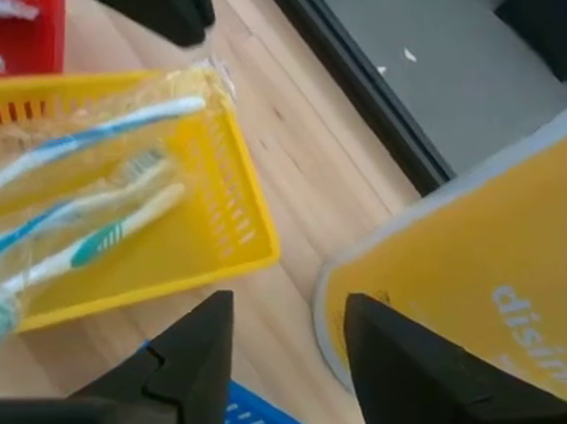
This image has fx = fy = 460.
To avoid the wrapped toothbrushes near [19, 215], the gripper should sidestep right.
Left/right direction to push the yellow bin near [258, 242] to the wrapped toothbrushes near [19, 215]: left.
